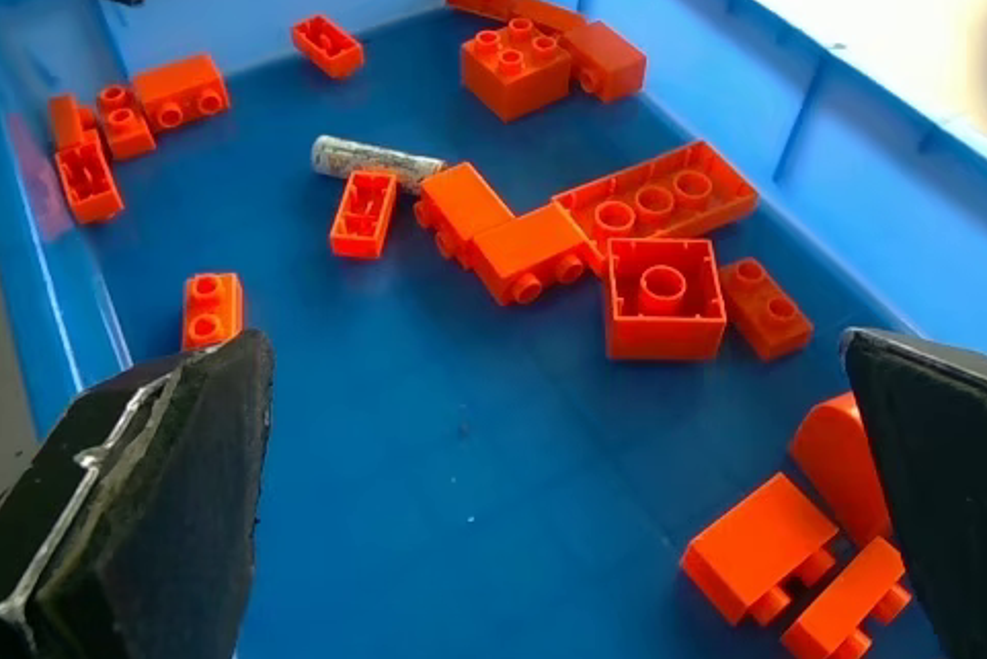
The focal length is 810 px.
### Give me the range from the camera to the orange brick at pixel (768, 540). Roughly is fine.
184 millimeters

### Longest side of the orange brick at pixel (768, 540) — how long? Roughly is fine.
32 millimeters

